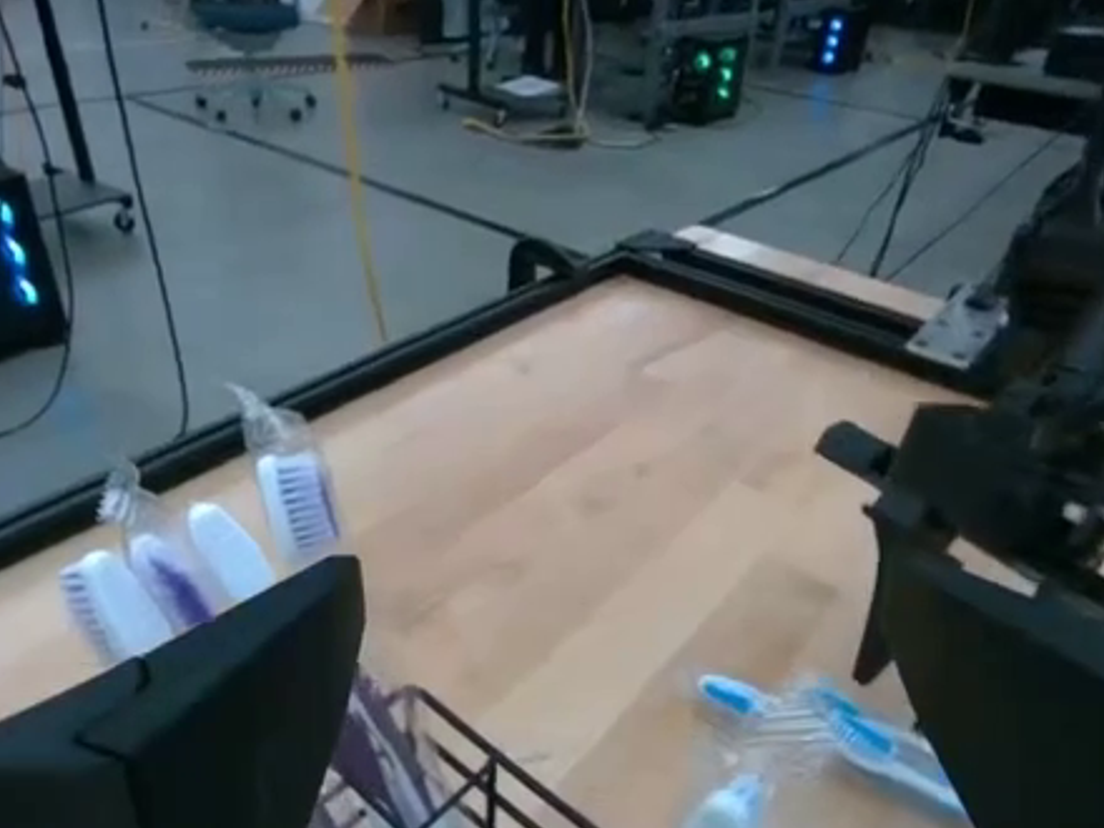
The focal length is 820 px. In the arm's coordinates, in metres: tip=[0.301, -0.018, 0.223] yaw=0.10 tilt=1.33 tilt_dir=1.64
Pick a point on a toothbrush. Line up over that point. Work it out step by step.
Toothbrush: pixel (116, 615)
Spot straight below the gripper: below the image
Offset right in the image ~ -0.099 m
Offset up in the image ~ 0.047 m
Image right, in the arm's axes = (cos(yaw), sin(yaw)) = (cos(0.10), sin(0.10)) = (0.995, 0.100)
Image up, in the arm's axes = (-sin(yaw), cos(yaw)) = (-0.100, 0.995)
Move = offset right * image right + offset up * image up = -0.099 * (0.995, 0.100) + 0.047 * (-0.100, 0.995) = (-0.103, 0.037) m
Goal = tip + move = (0.301, -0.018) + (-0.103, 0.037) = (0.198, 0.019) m
Distance to move = sqrt((-0.103)**2 + 0.037**2) = 0.109 m
Lined up before the move (within 0.02 m)? 0.109 >= 0.02, so no
